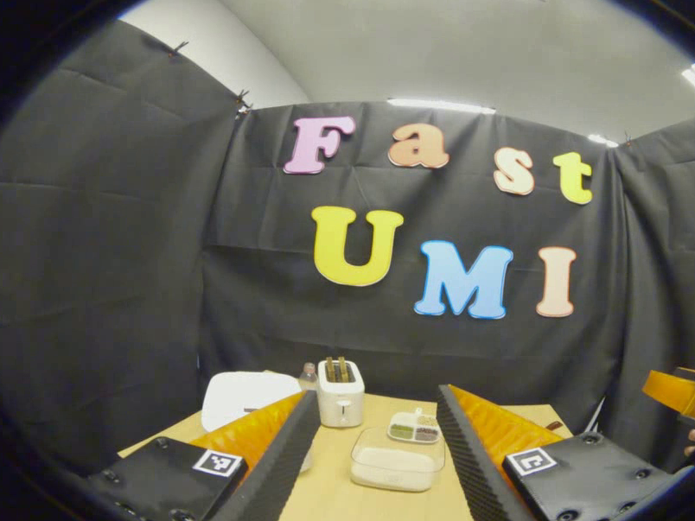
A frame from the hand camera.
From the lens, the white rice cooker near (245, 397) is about 49.1 cm away.
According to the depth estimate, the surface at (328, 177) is 95.8 cm from the camera.
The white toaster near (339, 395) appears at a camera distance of 69.4 cm.
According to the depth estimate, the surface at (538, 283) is 77.3 cm from the camera.
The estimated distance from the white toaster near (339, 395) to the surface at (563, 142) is 133.2 cm.
